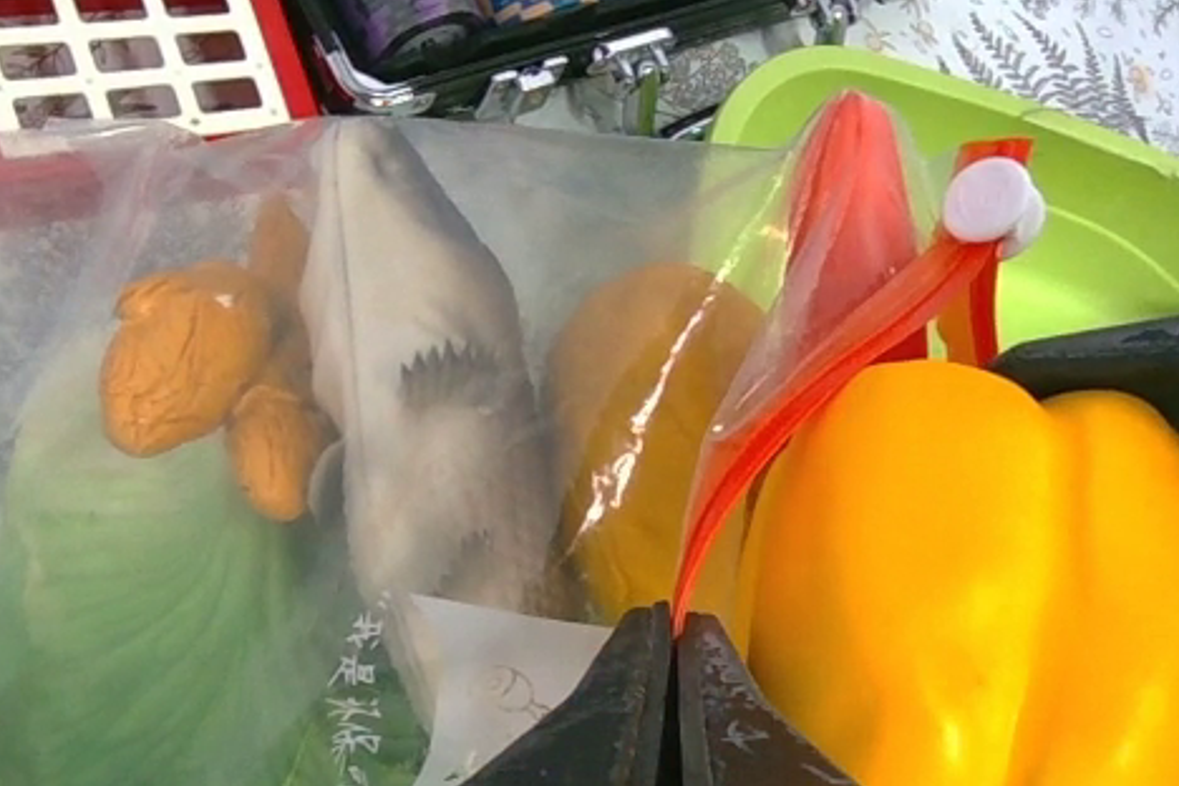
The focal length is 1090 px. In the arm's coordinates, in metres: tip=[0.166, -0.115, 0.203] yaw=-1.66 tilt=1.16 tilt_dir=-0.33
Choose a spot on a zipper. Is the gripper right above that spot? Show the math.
Zipper: at (830, 361)
Spot straight below the gripper: (367, 692)
Offset right in the image ≈ 0.016 m
Offset up in the image ≈ 0.037 m
Image right, in the arm's axes = (cos(yaw), sin(yaw)) = (cos(-1.66), sin(-1.66)) = (-0.089, -0.996)
Image up, in the arm's axes = (-sin(yaw), cos(yaw)) = (0.996, -0.089)
Move = offset right × image right + offset up × image up = 0.016 × (-0.089, -0.996) + 0.037 × (0.996, -0.089) = (0.035, -0.019) m
Target = tip + move = (0.166, -0.115) + (0.035, -0.019) = (0.201, -0.134) m
Length of the move = √(0.035² + (-0.019)²) = 0.040 m
Lined up (within 0.02 m)? 0.040 ≥ 0.02, so no
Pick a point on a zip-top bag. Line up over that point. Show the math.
Zip-top bag: at (122, 384)
Spot straight below the gripper: (367, 692)
Offset right in the image ≈ -0.073 m
Offset up in the image ≈ 0.050 m
Image right, in the arm's axes = (cos(yaw), sin(yaw)) = (cos(-1.66), sin(-1.66)) = (-0.089, -0.996)
Image up, in the arm's axes = (-sin(yaw), cos(yaw)) = (0.996, -0.089)
Move = offset right × image right + offset up × image up = -0.073 × (-0.089, -0.996) + 0.050 × (0.996, -0.089) = (0.056, 0.068) m
Target = tip + move = (0.166, -0.115) + (0.056, 0.068) = (0.222, -0.047) m
Length of the move = √(0.056² + 0.068²) = 0.088 m
Lined up to begin with (within 0.02 m)? 0.088 ≥ 0.02, so no
